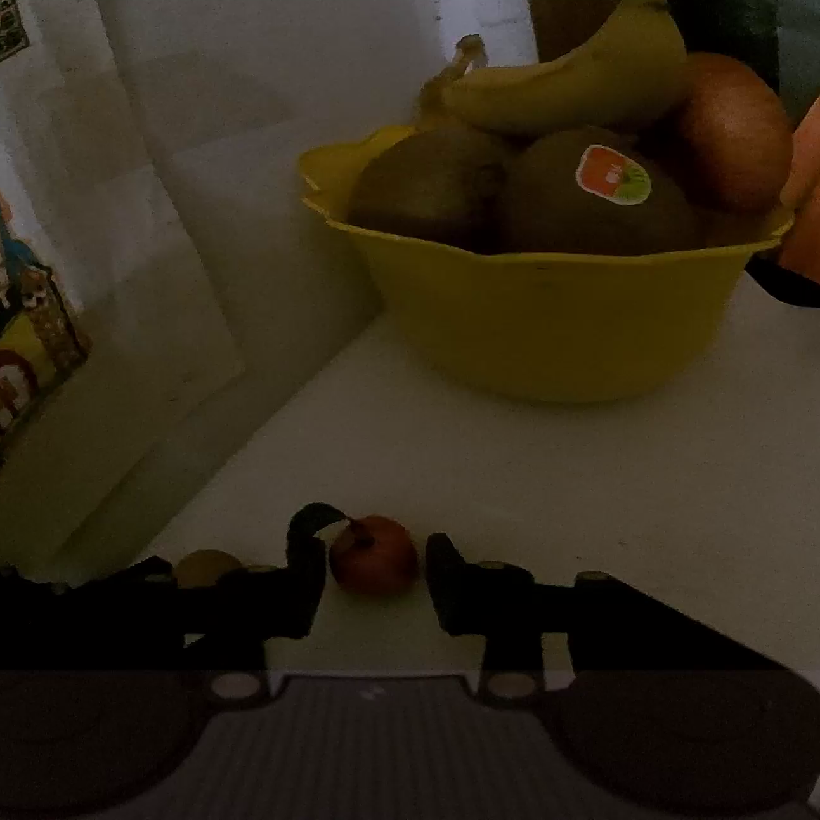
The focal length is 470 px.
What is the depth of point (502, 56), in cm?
21.9
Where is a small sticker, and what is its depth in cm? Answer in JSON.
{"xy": [607, 174], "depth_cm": 10.1}
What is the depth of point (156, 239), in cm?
16.1
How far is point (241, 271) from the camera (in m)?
0.20
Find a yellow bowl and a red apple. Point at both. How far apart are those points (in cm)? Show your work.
Yellow bowl: pixel (529, 326), depth ~ 13.8 cm
Red apple: pixel (375, 557), depth ~ 15.0 cm
Offset in the image plane ~ 8.8 cm
Depth offset = 15.0 - 13.8 = 1.2 cm
Distance = sqrt(offset in the image plane**2 + depth offset**2) = sqrt(8.8**2 + 1.2**2) = 8.9 cm
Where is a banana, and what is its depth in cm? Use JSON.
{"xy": [624, 77], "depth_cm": 9.5}
